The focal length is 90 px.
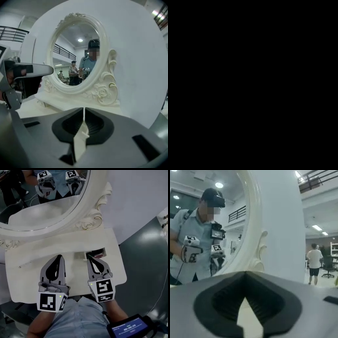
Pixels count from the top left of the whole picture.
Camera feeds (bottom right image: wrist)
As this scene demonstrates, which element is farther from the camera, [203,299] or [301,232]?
[301,232]

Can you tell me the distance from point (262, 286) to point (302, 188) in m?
3.498

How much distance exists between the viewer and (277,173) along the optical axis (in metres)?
0.479

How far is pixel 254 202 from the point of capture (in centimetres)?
32.4

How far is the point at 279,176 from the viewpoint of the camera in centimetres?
49.5

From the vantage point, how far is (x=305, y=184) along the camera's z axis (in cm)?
218.4

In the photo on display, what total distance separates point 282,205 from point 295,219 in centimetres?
20.8

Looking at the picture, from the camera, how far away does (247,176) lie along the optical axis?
286 mm

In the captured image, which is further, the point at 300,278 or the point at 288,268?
the point at 300,278

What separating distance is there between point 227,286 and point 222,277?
0.062 feet

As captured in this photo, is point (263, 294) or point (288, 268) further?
point (288, 268)

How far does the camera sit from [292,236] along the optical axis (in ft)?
1.900

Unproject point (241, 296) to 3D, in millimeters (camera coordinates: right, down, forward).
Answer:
(-14, 56, 115)

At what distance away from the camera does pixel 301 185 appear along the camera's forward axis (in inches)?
90.79

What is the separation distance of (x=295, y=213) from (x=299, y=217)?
0.105 m

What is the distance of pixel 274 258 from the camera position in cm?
44.4

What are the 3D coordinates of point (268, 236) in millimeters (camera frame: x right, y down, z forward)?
(68, -81, 406)
